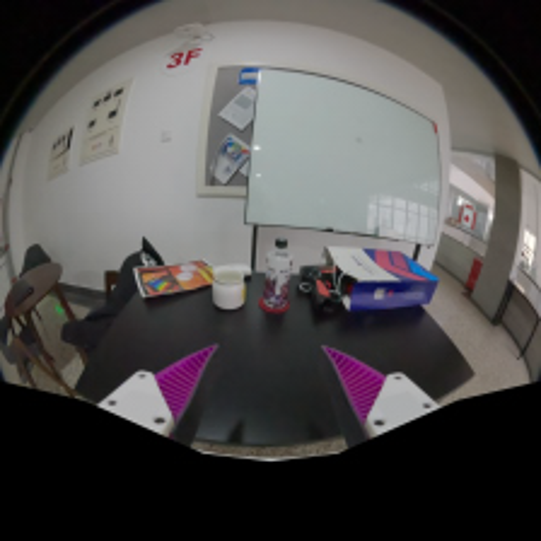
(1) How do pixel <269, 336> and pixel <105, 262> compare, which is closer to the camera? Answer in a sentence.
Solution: When pixel <269, 336> and pixel <105, 262> are compared by distance to the camera, the closer is pixel <269, 336>.
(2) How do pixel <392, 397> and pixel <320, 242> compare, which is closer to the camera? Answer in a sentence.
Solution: When pixel <392, 397> and pixel <320, 242> are compared by distance to the camera, the closer is pixel <392, 397>.
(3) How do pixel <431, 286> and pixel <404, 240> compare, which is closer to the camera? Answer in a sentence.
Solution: When pixel <431, 286> and pixel <404, 240> are compared by distance to the camera, the closer is pixel <431, 286>.
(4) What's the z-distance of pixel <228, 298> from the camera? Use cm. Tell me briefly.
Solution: Along the camera's viewing axis, pixel <228, 298> is 53.5 cm out.
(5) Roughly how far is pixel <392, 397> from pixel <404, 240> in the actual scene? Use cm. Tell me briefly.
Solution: The 3D distance between pixel <392, 397> and pixel <404, 240> comes to 125.5 cm.
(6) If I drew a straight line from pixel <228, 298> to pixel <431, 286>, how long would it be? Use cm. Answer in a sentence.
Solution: Measured in 3D, the distance from pixel <228, 298> to pixel <431, 286> is 71.0 cm.
